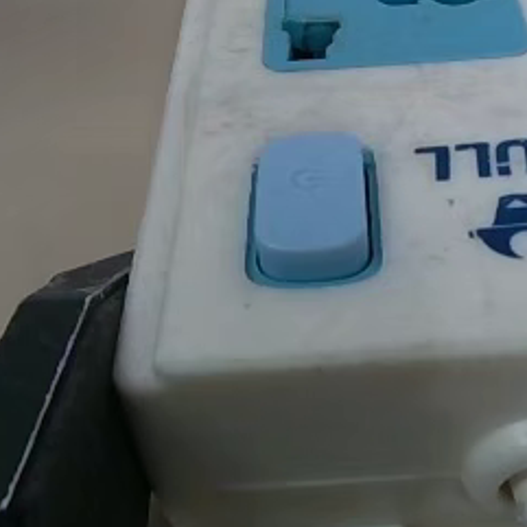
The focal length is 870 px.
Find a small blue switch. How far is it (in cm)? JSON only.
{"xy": [309, 232], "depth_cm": 7.6}
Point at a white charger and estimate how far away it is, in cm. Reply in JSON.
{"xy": [431, 298], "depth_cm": 7.4}
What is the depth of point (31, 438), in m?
0.061
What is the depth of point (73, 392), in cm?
6.5
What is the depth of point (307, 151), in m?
0.084
